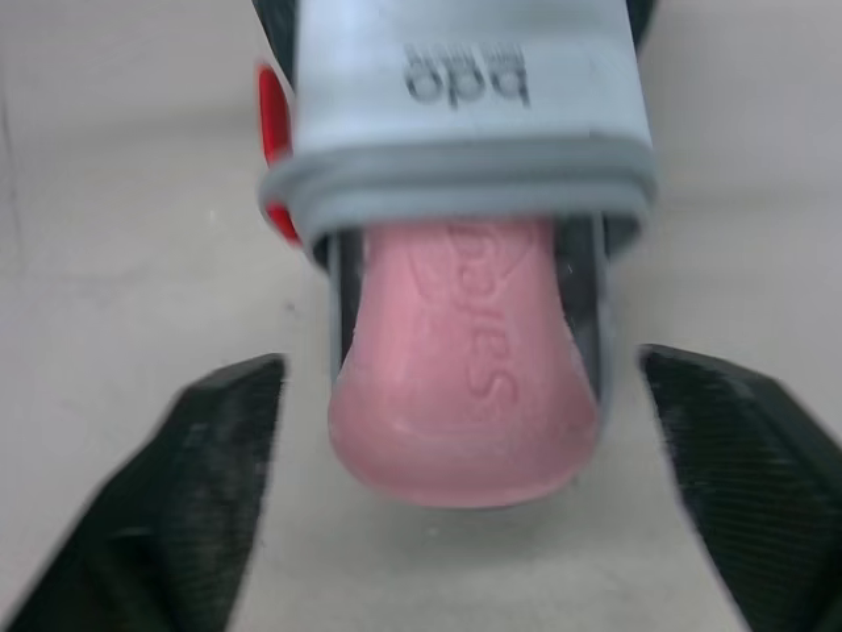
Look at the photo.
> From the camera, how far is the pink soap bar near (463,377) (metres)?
0.084 m
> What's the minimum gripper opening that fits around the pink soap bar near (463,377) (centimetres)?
4.2 cm
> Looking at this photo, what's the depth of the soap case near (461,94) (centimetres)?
9.1 cm
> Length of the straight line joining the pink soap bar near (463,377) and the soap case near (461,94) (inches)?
1.9 in
